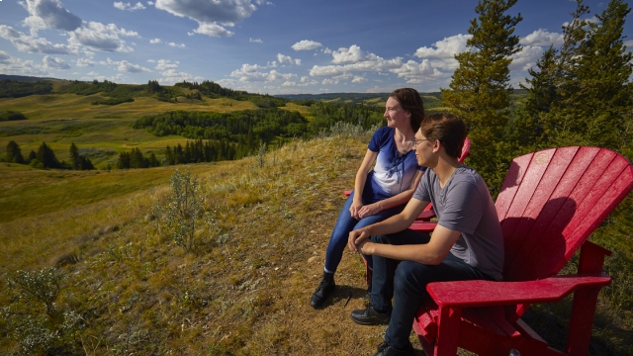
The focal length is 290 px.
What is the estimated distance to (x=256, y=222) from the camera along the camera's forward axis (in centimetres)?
576

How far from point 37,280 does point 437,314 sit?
5962 millimetres

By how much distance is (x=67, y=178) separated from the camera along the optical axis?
182 feet

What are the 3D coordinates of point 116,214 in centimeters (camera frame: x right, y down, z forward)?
(-902, 163, 1313)

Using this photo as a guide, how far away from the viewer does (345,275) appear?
3.57m

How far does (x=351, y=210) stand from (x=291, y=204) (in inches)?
132

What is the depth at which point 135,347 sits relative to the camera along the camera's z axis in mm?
3410

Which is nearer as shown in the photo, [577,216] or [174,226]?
[577,216]

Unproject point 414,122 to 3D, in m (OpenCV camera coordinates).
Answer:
(0.97, -0.55, 2.88)

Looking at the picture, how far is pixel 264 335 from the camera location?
295 cm

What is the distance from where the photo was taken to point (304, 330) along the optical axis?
2.89 metres

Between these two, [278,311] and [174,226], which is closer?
[278,311]

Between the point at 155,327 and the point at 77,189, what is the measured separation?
58609mm

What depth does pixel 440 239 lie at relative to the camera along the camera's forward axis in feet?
5.95

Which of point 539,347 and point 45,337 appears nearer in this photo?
point 539,347

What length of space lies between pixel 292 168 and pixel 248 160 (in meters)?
7.44

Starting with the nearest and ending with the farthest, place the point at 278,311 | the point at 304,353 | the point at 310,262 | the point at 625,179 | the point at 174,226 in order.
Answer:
the point at 625,179 → the point at 304,353 → the point at 278,311 → the point at 310,262 → the point at 174,226

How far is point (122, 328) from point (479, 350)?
428cm

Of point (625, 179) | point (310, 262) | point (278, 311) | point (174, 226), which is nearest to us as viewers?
point (625, 179)

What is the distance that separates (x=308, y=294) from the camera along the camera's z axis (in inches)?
135

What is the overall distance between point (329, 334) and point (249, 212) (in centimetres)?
399

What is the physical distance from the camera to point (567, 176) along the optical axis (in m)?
2.11

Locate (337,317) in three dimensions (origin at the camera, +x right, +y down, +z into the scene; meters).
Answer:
(0.22, 1.42, 2.96)
